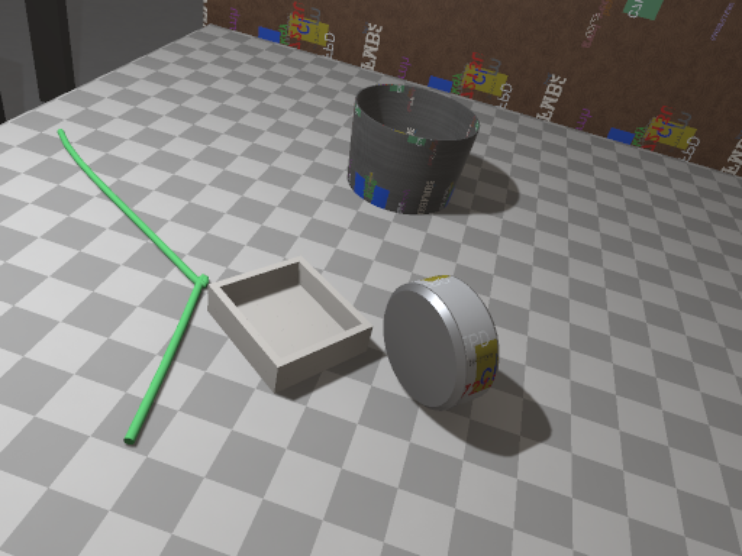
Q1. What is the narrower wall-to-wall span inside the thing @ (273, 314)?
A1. 2.7 in

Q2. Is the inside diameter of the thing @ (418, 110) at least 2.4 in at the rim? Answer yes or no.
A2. yes

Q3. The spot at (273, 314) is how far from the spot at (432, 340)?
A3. 5.1 in

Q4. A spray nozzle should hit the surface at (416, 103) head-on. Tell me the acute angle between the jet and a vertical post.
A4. 86°

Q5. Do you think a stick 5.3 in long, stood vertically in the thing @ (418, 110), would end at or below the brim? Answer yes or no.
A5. no

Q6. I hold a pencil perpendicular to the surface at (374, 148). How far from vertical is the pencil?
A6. 86°

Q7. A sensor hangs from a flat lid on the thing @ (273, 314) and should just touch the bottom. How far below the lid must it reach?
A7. 0.8 in

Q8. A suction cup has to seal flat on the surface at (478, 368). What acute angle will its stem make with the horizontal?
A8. 22°

